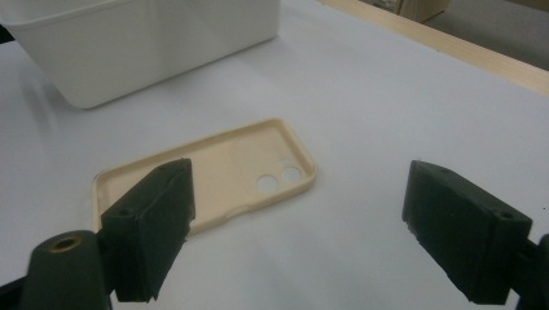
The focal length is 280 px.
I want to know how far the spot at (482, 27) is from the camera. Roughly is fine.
166 cm.
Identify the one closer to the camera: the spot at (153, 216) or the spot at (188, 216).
The spot at (153, 216).
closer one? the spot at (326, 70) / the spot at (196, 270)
The spot at (196, 270).
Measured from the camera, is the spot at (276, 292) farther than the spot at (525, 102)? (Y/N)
N.
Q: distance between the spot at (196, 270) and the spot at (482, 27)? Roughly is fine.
214 cm.
